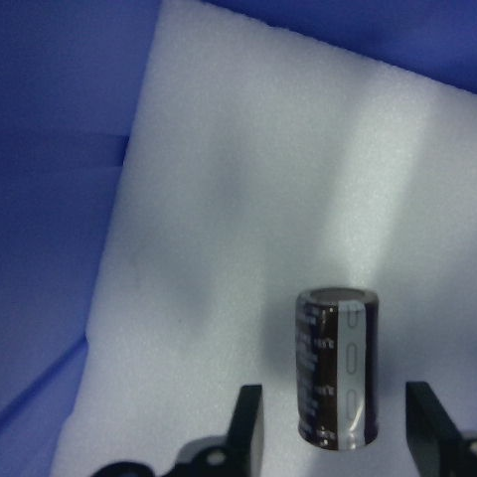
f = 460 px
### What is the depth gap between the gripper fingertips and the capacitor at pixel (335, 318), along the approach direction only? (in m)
0.019 metres

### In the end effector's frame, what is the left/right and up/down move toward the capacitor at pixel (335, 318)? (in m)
0.002 metres to the right, 0.027 metres up

